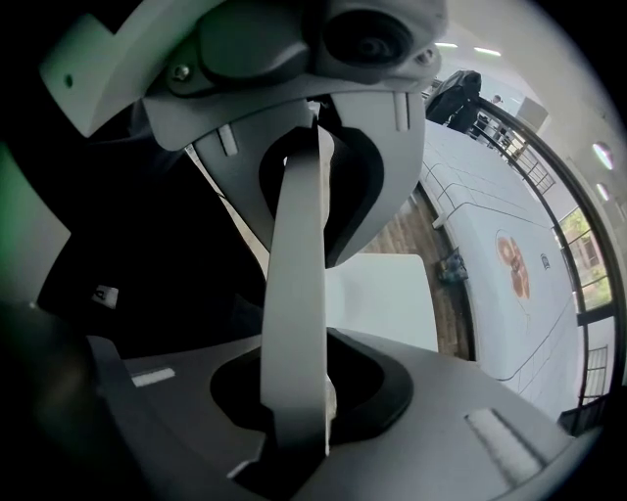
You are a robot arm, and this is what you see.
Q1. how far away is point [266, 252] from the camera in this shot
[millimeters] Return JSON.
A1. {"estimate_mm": 956}

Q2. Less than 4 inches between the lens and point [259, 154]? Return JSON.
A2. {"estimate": true}

